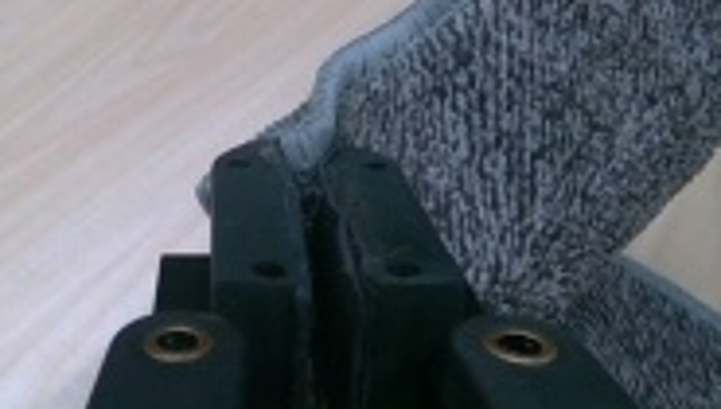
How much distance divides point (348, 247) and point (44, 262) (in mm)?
173

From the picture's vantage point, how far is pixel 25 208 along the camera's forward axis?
242 mm

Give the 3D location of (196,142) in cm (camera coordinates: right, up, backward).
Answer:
(-5.3, 2.0, -26.6)

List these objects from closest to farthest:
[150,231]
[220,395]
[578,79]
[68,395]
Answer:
[220,395] → [578,79] → [68,395] → [150,231]

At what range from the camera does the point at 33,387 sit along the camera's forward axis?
0.21 meters

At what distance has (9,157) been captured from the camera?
0.25 meters

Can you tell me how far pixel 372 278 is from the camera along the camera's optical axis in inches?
3.04

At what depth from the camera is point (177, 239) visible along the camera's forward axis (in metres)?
0.24

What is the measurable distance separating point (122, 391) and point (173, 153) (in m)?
0.20

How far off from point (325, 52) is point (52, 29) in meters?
0.10

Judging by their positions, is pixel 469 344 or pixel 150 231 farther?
pixel 150 231

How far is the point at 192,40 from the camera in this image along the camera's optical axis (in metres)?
0.29

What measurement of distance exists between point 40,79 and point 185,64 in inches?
1.96

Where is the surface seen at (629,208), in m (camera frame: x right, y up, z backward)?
(0.047, -0.001, -0.162)

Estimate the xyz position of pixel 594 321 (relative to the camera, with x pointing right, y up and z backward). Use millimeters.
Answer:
(60, -30, -235)

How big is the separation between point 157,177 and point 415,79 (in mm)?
154

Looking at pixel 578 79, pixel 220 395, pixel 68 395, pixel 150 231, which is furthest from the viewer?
pixel 150 231

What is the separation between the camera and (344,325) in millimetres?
82

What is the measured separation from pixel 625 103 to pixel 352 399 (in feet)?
0.31

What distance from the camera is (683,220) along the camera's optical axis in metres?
0.27

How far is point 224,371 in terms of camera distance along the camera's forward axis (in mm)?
67

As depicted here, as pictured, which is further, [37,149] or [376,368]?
[37,149]

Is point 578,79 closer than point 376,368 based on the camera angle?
No
